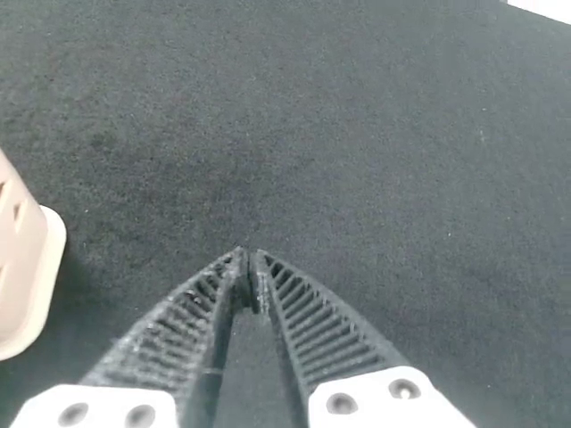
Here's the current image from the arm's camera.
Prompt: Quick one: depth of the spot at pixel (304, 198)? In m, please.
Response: 0.233

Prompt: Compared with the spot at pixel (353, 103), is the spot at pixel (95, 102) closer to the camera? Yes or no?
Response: Yes.

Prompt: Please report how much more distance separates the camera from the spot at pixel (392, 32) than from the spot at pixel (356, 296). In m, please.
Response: 0.096

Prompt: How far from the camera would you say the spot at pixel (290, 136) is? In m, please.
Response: 0.249

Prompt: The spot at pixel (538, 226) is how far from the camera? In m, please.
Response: 0.260

